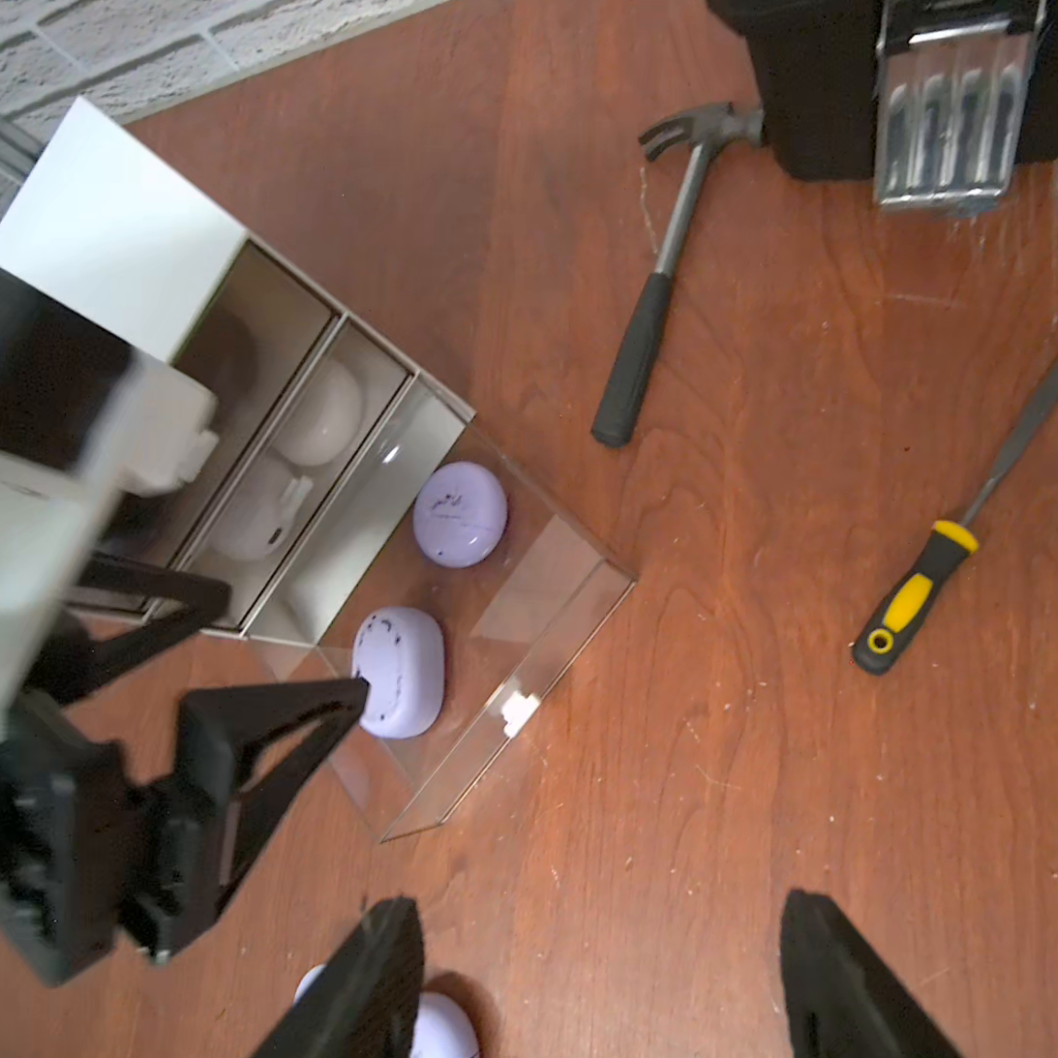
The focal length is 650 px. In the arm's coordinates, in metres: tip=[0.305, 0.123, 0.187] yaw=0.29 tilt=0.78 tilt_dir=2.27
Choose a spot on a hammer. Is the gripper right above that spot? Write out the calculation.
Hammer: pixel (710, 124)
Where the gripper would land: (777, 814)
Gap right in the image ≈ -0.014 m
Gap up in the image ≈ 0.297 m
Image right, in the arm's axes = (cos(yaw), sin(yaw)) = (cos(0.29), sin(0.29)) = (0.958, 0.286)
Image up, in the arm's axes = (-sin(yaw), cos(yaw)) = (-0.286, 0.958)
Move = gap right * image right + gap up * image up = -0.014 * (0.958, 0.286) + 0.297 * (-0.286, 0.958) = (-0.098, 0.281) m
New position = tip + move = (0.305, 0.123) + (-0.098, 0.281) = (0.207, 0.404) m
Distance to move = sqrt((-0.098)^2 + 0.281^2) = 0.298 m
Lined up (within 0.02 m)? 0.298 >= 0.02, so no
